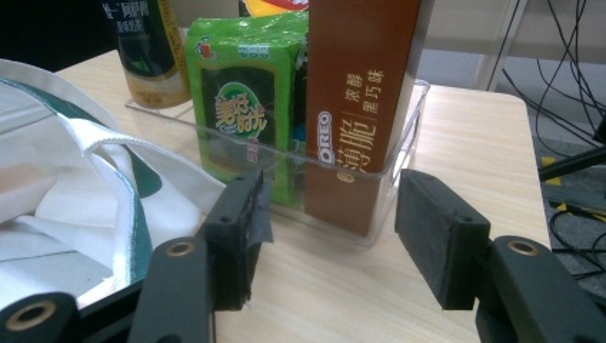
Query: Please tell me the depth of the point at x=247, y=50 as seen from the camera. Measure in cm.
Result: 22.5 cm
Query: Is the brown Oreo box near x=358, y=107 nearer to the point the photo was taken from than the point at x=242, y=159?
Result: yes
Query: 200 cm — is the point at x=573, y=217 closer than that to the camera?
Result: yes
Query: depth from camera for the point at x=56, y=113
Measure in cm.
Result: 14.8 cm
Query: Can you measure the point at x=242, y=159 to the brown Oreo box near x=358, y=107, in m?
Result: 0.114 m
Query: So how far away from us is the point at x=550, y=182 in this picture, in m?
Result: 1.210 m
